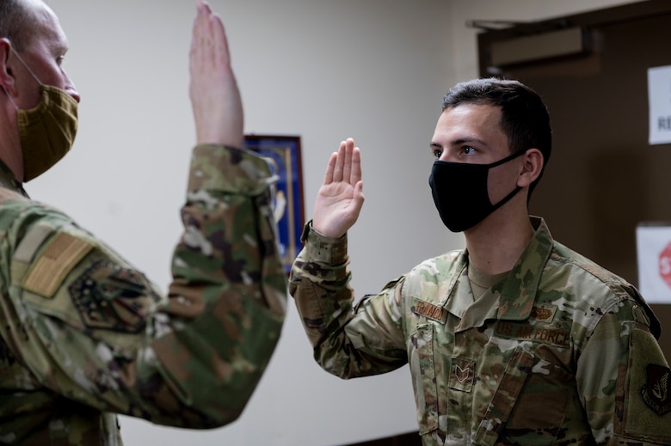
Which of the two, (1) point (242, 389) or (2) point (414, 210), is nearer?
(1) point (242, 389)

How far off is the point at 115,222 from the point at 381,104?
1503 millimetres

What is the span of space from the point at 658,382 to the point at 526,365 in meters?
0.25

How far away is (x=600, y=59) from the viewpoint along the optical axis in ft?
11.1

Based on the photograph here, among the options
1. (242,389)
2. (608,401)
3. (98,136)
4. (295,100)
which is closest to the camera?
(242,389)

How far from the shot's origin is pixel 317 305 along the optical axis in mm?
1782

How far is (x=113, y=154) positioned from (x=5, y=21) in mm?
1865

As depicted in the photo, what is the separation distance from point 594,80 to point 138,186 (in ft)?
6.76

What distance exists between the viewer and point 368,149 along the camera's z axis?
3699mm

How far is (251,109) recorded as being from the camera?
3.29 m

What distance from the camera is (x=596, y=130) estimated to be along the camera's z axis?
3395 millimetres

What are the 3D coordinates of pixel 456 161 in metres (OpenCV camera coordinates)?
(0.28, -0.14, 1.74)

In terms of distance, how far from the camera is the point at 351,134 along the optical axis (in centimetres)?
364

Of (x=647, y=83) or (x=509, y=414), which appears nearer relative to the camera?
(x=509, y=414)

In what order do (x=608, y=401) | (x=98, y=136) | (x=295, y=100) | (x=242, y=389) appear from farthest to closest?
(x=295, y=100), (x=98, y=136), (x=608, y=401), (x=242, y=389)

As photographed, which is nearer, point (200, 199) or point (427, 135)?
point (200, 199)

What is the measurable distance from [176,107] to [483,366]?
6.31 ft

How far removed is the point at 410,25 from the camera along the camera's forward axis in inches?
153

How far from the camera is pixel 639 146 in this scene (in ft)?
10.7

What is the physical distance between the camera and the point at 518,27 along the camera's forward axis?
3592 millimetres

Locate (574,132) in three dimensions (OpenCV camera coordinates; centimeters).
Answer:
(110, -42, 347)

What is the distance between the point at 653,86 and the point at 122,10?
223cm

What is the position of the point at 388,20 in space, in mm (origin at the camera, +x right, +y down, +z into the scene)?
(267, -1026, 3797)
